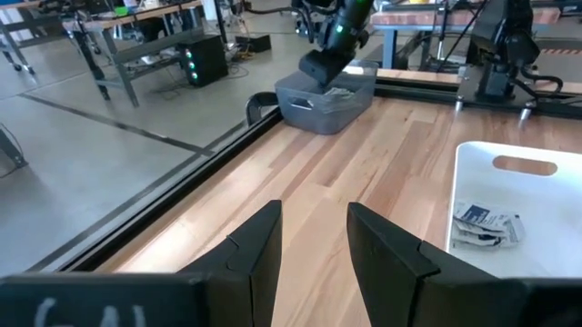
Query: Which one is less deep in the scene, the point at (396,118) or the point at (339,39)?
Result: point at (339,39)
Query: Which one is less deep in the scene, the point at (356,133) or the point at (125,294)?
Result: point at (125,294)
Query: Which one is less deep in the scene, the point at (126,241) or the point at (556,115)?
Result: point at (126,241)
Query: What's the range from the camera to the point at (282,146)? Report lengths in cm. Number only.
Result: 52.9
